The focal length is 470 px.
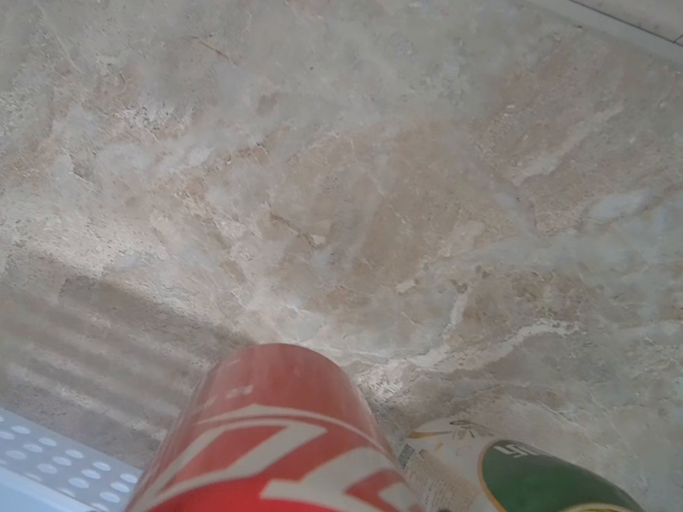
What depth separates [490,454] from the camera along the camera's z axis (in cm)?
19.3

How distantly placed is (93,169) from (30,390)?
12.2 cm

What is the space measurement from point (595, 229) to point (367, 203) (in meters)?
0.130

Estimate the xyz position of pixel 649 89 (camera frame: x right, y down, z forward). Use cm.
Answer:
(17.6, -9.1, 31.2)

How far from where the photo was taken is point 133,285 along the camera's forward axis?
0.250 meters

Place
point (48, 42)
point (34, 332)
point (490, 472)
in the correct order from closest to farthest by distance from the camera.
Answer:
point (490, 472) → point (34, 332) → point (48, 42)

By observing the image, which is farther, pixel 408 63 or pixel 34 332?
pixel 408 63

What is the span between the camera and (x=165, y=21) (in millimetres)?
273

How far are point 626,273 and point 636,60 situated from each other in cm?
12.0

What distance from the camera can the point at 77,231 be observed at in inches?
9.80

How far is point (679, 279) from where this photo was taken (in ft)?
0.973

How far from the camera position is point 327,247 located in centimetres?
26.9

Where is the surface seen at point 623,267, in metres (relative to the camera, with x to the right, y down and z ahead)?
(0.154, 0.006, 0.293)

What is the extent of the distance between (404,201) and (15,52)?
0.811 ft

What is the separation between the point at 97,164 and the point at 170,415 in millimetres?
141

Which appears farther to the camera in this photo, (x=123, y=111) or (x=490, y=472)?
(x=123, y=111)

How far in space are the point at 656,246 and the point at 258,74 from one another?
0.246 m

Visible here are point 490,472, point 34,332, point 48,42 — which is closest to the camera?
point 490,472

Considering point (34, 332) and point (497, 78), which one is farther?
point (497, 78)

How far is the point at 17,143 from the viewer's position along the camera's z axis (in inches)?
9.87

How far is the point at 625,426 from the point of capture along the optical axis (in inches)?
11.08

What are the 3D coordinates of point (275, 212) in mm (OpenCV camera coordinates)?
(-41, -23, 267)

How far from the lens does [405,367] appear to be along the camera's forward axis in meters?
0.267
